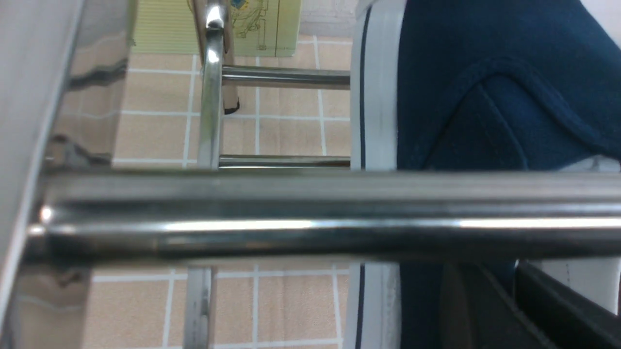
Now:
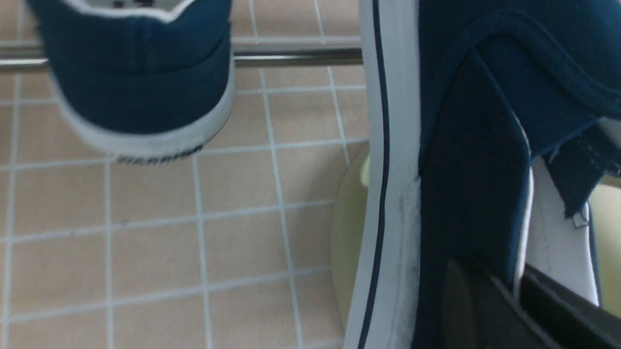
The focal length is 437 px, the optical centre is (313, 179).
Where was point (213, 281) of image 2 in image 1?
out of view
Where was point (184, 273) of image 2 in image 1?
out of view
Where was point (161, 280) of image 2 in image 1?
out of view
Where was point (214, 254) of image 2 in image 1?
out of view
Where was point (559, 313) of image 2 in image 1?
on the gripper
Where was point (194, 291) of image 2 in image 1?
out of view
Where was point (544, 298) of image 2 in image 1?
on the gripper
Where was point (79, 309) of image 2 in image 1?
out of view
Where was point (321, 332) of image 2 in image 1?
out of view
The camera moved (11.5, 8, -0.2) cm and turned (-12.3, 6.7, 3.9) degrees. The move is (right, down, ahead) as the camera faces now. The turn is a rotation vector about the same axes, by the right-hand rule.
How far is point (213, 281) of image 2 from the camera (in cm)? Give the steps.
In image 1: out of view, so can't triangulate
Estimated depth ≈ 24.8 cm
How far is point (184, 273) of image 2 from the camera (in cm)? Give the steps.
In image 1: out of view, so can't triangulate
Estimated depth ≈ 24.6 cm
